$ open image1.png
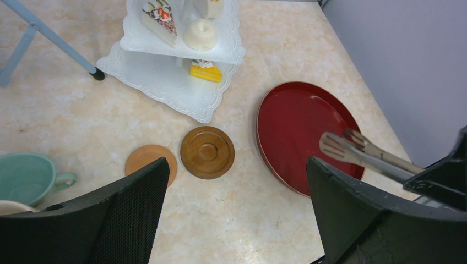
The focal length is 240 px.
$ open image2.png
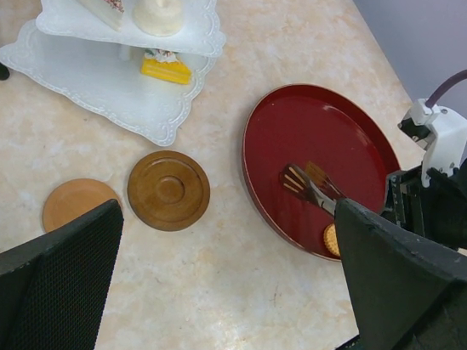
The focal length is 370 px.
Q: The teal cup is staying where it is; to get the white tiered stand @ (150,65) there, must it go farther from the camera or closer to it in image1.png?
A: Closer.
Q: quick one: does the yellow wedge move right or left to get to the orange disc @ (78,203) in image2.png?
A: Left.
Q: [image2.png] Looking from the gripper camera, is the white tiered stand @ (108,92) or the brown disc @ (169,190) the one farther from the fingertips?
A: The white tiered stand.
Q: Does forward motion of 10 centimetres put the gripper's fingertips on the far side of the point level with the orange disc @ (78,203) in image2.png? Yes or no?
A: No.
